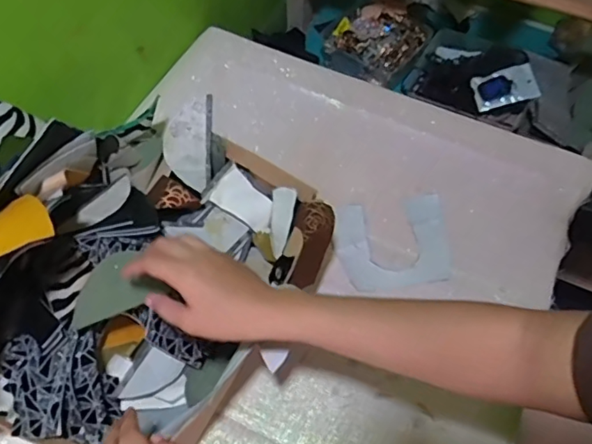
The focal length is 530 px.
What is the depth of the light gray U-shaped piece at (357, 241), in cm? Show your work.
Edge pixels: (336, 252), (446, 236)
Actual span ~ 14.1 cm
Span in pixels = sqrt((446 - 336)**2 + (252 - 236)**2) = 111 px
Depth = focal length * actual span / span in pixels = 530 * 14.1 / 111 = 67.3 cm
